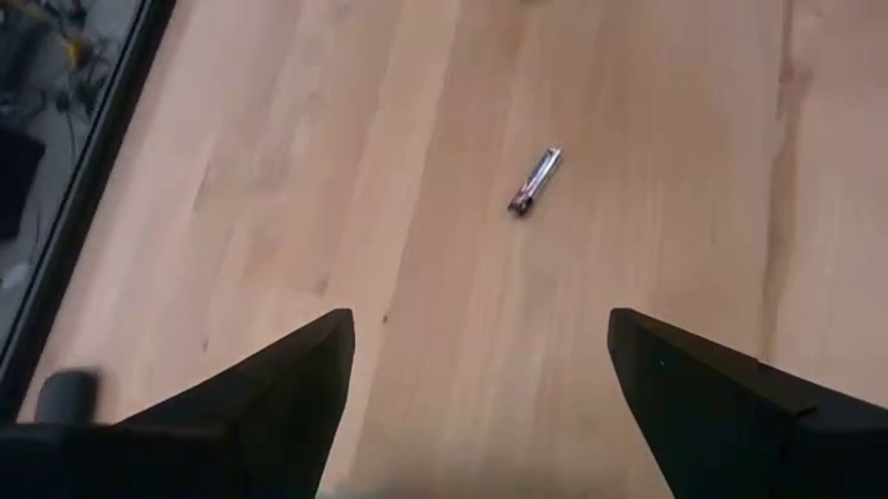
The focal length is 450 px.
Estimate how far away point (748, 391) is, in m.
0.067
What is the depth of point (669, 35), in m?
0.257
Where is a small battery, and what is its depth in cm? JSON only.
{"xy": [525, 198], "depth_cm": 25.5}
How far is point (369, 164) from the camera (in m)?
0.304
